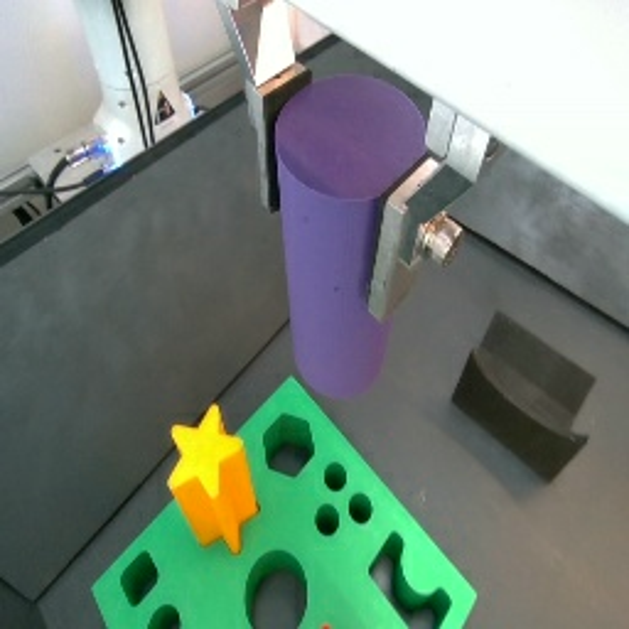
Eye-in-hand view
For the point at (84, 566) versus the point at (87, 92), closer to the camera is the point at (84, 566).
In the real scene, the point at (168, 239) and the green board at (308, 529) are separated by eleven inches, point to point.
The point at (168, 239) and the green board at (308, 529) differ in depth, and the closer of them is the green board at (308, 529).
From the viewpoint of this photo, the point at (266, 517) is fourteen inches away.
